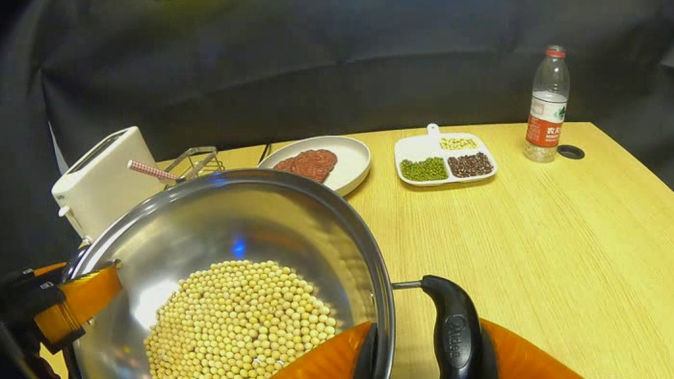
[request] Please report the distance between the lens and point (x=360, y=203). Reply in plain English.
[reply] Point (x=360, y=203) is at a depth of 17.6 inches.
[request] If I'm looking through this camera, how far away is point (x=616, y=312)? Reply in plain English.
[reply] The depth of point (x=616, y=312) is 7.5 inches.
[request] Length of the straight line joining point (x=616, y=312) and point (x=360, y=203)? Reply in plain English.
[reply] As the crow flies, point (x=616, y=312) to point (x=360, y=203) is 14.5 inches.
[request] What distance separates point (x=424, y=323) from the camera? Reply in plain English.
[reply] Point (x=424, y=323) has a depth from the camera of 10.2 inches.
[request] Which is at a greater distance from the camera, point (x=651, y=62) or point (x=646, y=164)? Reply in plain English.
[reply] Given point (x=651, y=62) and point (x=646, y=164), the farther one from the lens is point (x=646, y=164).
